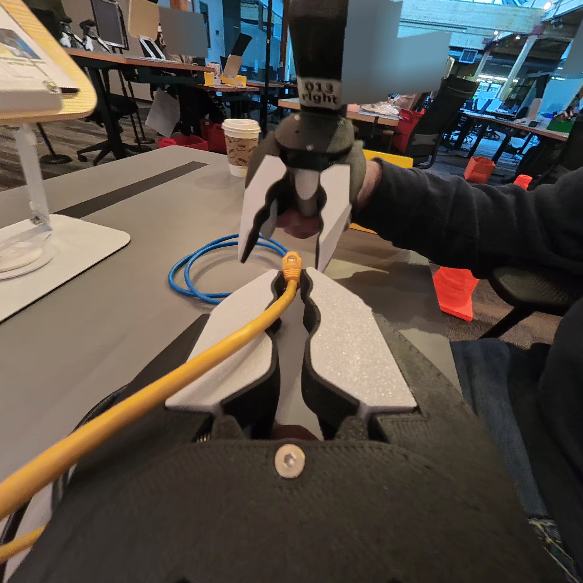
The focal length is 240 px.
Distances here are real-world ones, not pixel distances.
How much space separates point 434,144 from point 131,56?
255.3cm

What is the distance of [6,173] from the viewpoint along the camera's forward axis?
209.8 centimetres

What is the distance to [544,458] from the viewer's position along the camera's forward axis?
0.665ft

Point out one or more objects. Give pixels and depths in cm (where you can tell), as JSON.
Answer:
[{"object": "grey table", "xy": [126, 315], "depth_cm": 26.5}, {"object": "blue cable coil", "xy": [202, 274]}, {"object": "paper coffee cup", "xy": [241, 145], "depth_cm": 58.1}, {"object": "orange-yellow ethernet cord", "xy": [220, 343]}]

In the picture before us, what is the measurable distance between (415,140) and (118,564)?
8.776 feet

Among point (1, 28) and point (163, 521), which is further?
point (1, 28)

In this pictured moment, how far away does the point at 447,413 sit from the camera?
6.1 cm

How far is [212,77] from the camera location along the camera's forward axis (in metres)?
2.74

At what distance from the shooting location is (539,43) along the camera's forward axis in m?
4.93

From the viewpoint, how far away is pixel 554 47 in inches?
191.87

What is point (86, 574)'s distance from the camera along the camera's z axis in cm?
3.7

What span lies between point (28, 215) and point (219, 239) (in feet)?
1.02

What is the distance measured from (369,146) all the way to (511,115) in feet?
14.61

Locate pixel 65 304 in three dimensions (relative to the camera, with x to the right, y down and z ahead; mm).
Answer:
(-247, 14, 267)

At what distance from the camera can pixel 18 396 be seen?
0.638 ft

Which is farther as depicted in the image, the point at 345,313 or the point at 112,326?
the point at 112,326

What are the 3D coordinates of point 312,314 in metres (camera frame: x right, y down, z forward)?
(0.008, 0.009, 0.097)

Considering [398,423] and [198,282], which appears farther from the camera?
[198,282]
